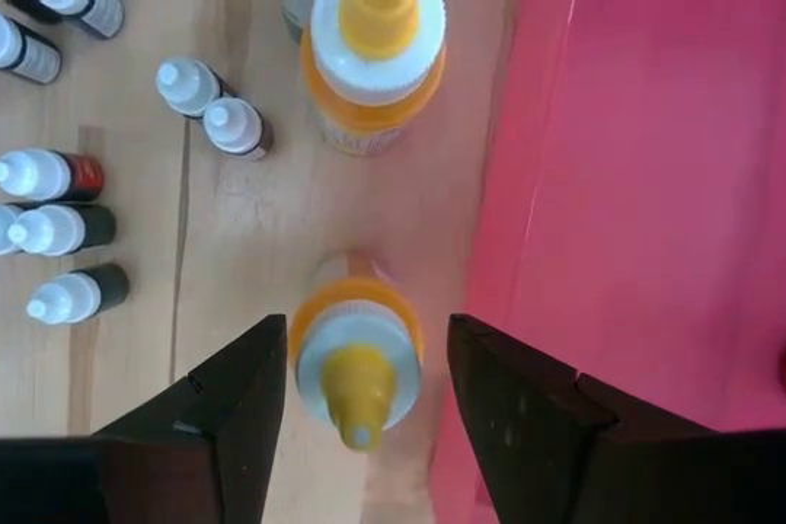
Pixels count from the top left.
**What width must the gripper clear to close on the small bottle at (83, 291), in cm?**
1.7 cm

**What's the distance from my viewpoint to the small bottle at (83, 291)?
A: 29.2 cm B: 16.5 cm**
B: 16.5 cm

